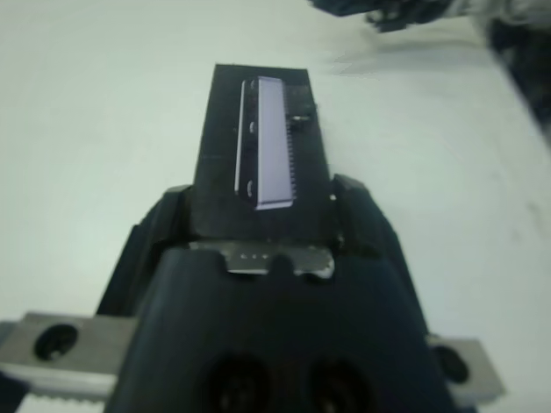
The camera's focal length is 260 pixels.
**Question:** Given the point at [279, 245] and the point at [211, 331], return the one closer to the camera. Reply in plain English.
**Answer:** The point at [211, 331] is closer to the camera.

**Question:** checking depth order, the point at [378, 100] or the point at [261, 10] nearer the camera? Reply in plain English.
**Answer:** It looks like the point at [378, 100] is nearer.

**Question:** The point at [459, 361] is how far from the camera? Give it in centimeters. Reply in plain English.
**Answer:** Somewhere near 5.1 cm.

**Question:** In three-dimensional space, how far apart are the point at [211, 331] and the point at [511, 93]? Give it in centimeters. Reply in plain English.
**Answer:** Around 37.2 cm.

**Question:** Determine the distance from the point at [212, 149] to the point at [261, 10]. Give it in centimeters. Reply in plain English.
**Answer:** They're about 32.1 cm apart.

